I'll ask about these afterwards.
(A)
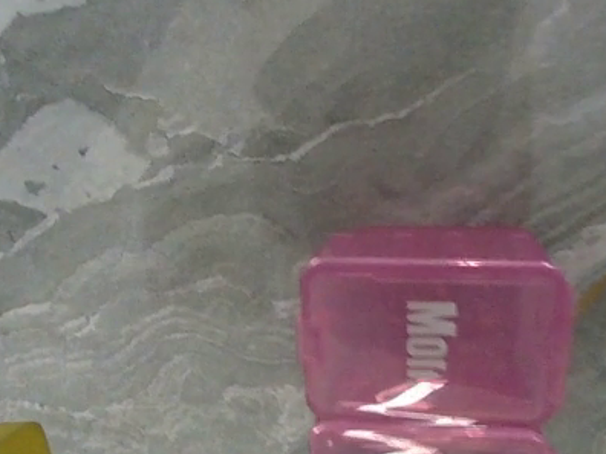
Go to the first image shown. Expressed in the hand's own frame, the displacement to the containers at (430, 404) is 1.3 cm to the right, 0.6 cm up and 0.3 cm forward.
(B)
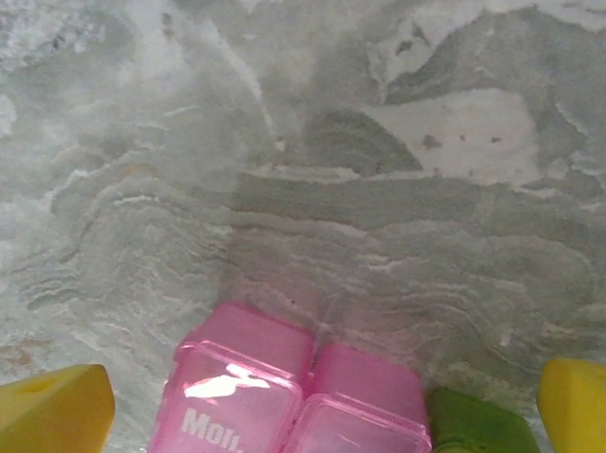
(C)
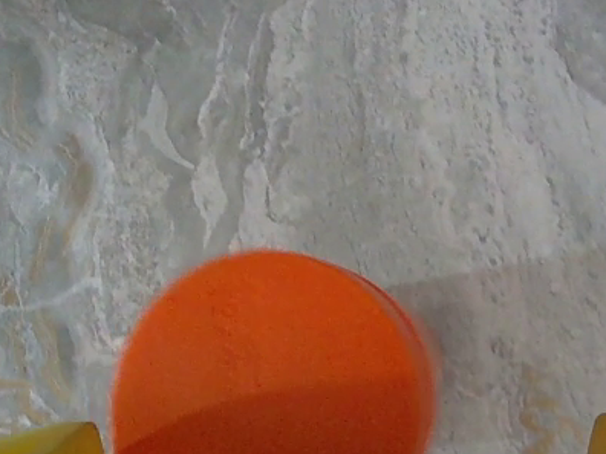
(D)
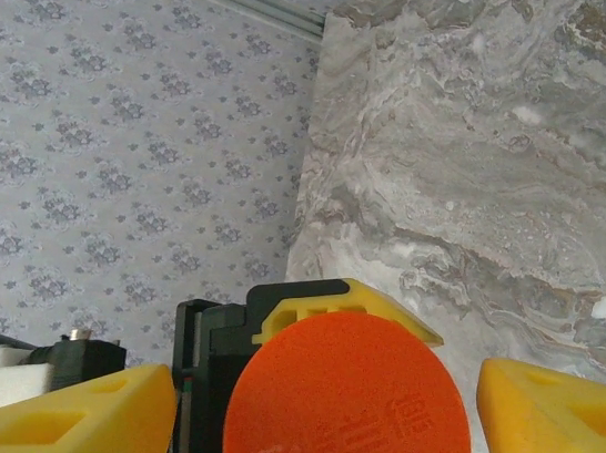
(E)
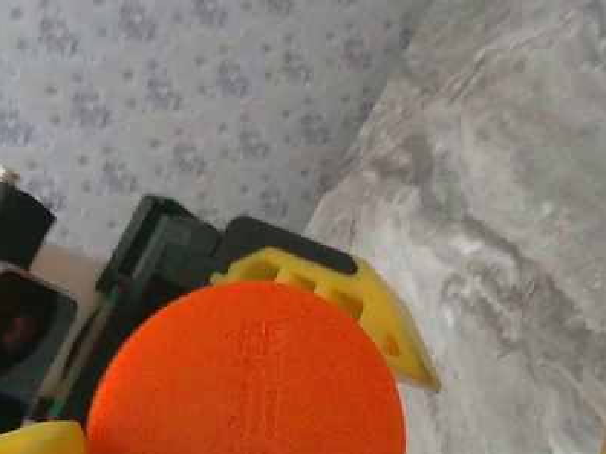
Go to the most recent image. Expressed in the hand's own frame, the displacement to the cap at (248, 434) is 1.5 cm to the left, 0.3 cm up and 0.0 cm back.
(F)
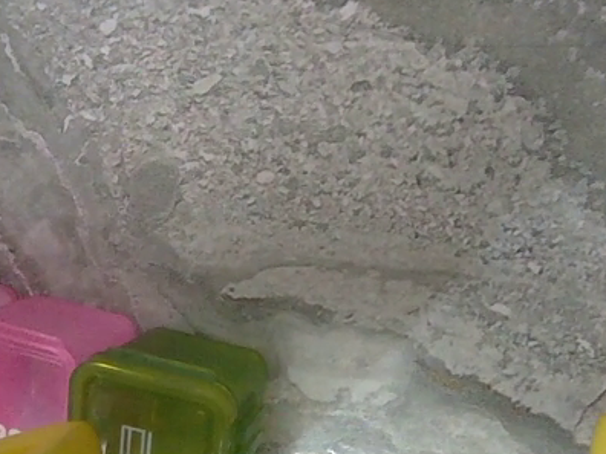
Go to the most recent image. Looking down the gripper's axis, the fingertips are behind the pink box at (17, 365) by 1.4 cm.
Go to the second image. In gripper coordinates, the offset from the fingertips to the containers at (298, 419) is 0.6 cm to the left, 1.0 cm down and 0.1 cm back.
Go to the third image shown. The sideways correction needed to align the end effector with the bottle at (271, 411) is 1.3 cm to the left.
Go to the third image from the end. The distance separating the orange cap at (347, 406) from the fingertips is 1.3 cm.
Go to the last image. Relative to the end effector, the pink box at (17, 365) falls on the left.
